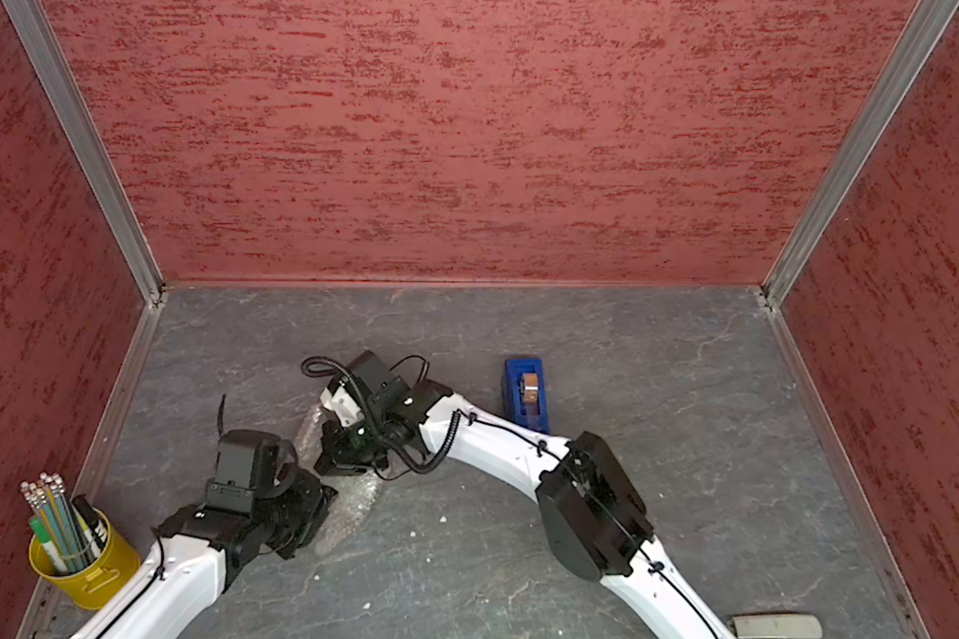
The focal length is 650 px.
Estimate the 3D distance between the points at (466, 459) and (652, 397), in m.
0.475
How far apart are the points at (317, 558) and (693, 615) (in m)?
0.479
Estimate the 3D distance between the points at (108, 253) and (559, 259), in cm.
79.9
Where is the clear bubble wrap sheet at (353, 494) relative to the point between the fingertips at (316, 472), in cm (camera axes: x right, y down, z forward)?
5.9, 2.5, -3.2
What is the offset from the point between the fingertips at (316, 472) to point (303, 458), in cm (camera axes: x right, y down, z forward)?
-1.9, -2.2, -0.1
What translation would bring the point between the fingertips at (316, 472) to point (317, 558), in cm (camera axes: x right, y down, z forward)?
1.7, 10.0, -8.4
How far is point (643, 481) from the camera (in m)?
0.986
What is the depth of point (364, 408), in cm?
82.3
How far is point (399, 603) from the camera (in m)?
0.865
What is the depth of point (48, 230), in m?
0.942
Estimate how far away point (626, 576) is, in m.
0.647
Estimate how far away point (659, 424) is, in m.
1.048
